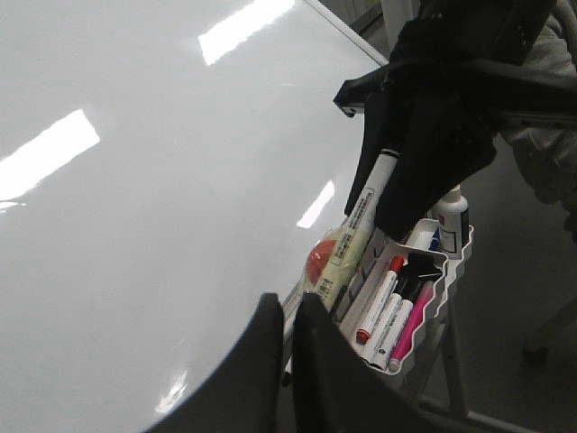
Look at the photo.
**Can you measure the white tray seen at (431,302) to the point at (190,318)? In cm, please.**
31.7

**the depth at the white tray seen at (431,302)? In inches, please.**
20.9

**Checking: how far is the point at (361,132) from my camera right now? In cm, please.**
51.8

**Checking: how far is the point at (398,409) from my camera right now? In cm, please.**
6.7

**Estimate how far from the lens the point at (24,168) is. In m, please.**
0.327

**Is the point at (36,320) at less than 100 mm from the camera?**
no

